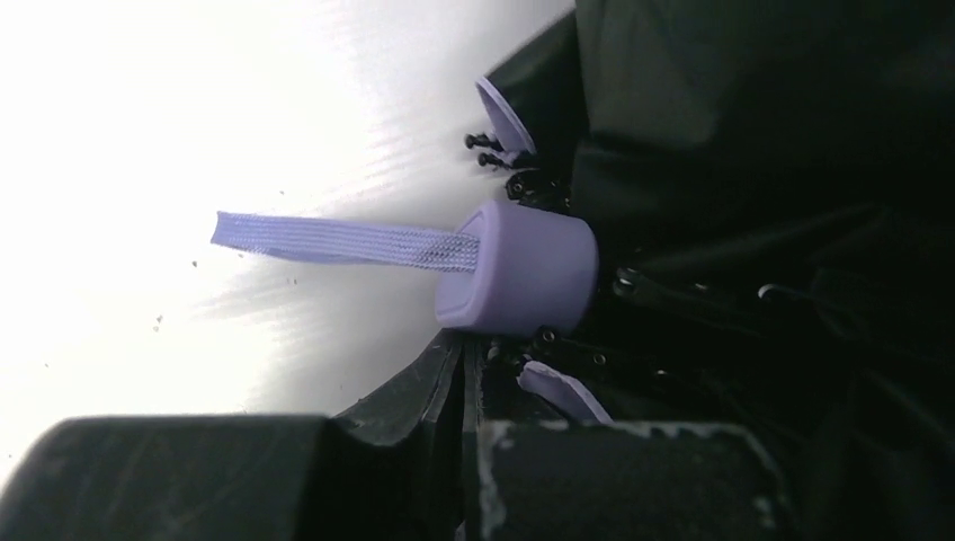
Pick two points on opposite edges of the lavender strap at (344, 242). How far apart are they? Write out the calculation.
Physical size ≈ 1.2 cm
Opposite edges: (343, 262), (346, 221)
Size in pixels = √((346 - 343)² + (262 - 221)²) = 41 px
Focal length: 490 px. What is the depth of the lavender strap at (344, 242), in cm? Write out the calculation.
Depth = focal length · physical size / size in pixels = 490 · 1.2 / 41 = 14.3 cm
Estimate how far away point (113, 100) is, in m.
0.124
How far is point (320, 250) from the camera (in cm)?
13.3
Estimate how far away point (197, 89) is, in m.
0.129
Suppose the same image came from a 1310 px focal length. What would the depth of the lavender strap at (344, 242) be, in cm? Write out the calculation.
Depth = focal length · physical size / size in pixels = 1310 · 1.2 / 41 = 38.3 cm
